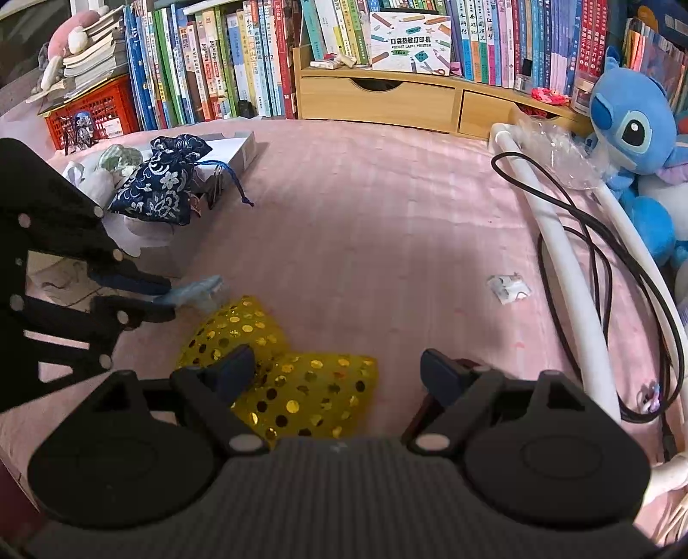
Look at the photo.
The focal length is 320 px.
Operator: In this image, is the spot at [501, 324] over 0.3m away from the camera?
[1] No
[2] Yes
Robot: [1]
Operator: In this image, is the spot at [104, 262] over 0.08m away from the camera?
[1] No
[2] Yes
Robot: [2]
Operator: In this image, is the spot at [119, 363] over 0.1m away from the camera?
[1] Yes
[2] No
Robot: [1]
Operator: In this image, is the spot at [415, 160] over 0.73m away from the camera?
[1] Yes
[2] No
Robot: [2]
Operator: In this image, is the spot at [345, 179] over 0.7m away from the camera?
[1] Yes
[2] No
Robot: [2]
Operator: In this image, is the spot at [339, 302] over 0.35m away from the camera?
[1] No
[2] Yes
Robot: [1]
